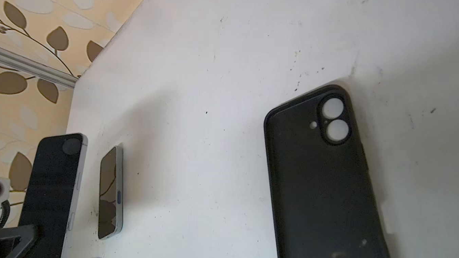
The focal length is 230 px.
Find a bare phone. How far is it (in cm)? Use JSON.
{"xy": [53, 187], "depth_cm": 25.8}
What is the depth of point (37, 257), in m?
0.236
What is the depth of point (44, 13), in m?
0.604
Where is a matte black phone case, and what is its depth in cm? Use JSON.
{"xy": [326, 216], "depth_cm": 16.8}
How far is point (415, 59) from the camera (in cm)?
15.5
